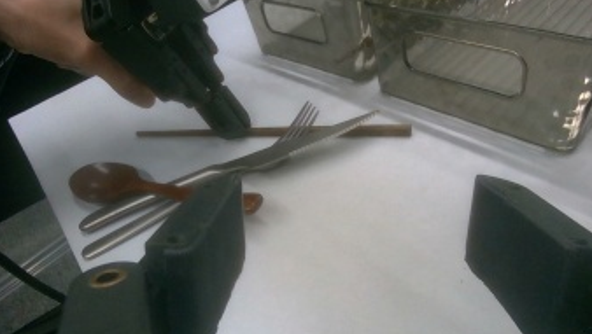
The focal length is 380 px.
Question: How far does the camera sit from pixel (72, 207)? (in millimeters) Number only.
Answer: 313

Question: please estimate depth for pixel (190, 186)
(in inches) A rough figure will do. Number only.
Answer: 11

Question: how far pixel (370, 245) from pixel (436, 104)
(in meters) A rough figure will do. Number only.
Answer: 0.12

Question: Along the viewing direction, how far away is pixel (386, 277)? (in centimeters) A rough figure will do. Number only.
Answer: 20

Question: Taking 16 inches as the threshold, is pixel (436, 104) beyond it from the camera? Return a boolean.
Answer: False

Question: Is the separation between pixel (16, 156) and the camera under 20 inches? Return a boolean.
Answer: False

